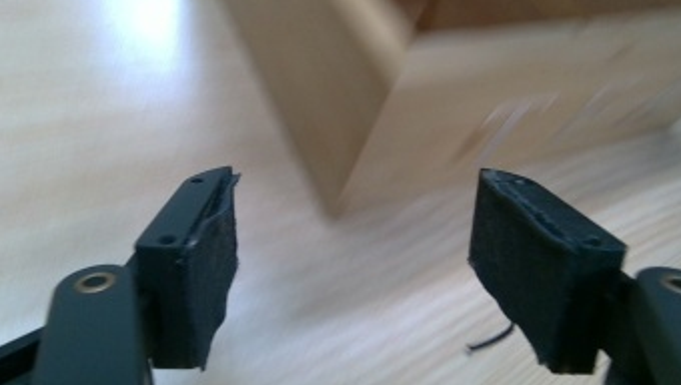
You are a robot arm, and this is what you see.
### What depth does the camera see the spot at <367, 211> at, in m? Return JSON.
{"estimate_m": 0.179}

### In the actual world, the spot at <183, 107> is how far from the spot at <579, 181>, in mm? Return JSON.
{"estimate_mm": 193}

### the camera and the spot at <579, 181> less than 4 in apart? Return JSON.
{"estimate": false}

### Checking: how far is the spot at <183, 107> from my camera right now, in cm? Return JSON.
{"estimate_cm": 18.5}

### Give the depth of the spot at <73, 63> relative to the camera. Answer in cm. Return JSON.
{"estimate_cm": 18.2}

